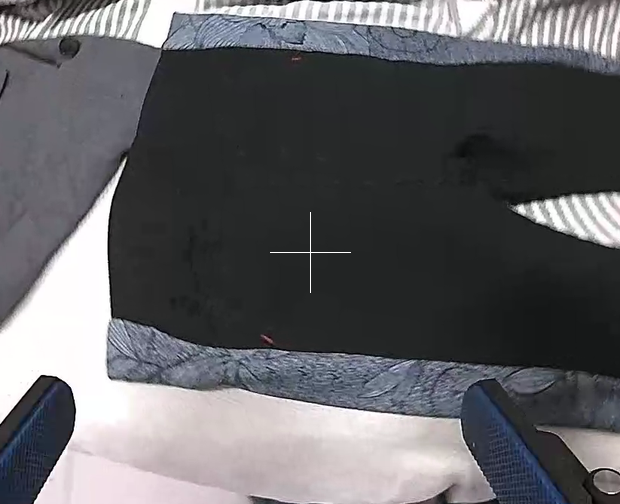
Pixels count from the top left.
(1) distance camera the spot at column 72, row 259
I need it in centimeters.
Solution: 38 cm.
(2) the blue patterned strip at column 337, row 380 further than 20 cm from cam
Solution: Yes.
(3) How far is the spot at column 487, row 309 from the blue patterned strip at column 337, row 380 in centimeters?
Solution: 13 cm.
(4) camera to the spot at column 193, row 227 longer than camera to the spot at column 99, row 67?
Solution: No.
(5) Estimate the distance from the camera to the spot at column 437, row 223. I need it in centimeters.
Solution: 37 cm.
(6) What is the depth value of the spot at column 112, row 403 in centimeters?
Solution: 36 cm.
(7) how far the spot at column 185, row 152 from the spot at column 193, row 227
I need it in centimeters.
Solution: 7 cm.
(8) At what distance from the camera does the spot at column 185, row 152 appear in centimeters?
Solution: 38 cm.
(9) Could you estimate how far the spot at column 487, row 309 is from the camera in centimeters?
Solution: 36 cm.
